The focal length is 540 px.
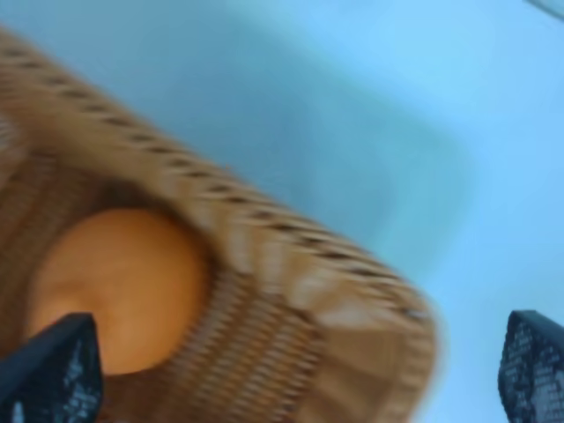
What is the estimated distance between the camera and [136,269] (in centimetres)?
23.4

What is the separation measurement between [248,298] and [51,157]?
0.137 m

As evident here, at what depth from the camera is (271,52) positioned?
0.320 metres

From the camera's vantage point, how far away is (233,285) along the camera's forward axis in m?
0.305

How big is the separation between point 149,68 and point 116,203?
0.083 meters

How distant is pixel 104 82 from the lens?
12.68 inches

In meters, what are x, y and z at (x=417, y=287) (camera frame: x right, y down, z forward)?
(0.080, 0.045, 0.321)

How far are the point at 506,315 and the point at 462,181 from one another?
0.083 m

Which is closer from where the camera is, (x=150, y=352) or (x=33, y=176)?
(x=150, y=352)

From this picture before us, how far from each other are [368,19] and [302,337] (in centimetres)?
18.9

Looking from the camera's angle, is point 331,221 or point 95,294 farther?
point 331,221

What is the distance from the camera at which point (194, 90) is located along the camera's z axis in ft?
1.051

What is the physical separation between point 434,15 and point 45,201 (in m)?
0.249

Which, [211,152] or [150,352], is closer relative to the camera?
[150,352]

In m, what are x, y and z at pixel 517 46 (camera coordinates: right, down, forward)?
(0.140, -0.099, 0.324)

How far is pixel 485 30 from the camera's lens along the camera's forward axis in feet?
1.062

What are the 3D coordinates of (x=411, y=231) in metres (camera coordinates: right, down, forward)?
(0.076, 0.011, 0.320)

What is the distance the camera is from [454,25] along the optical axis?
31.7 cm

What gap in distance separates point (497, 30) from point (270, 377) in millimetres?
244

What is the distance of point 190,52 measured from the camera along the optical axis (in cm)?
32.1

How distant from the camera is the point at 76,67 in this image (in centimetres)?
32.4
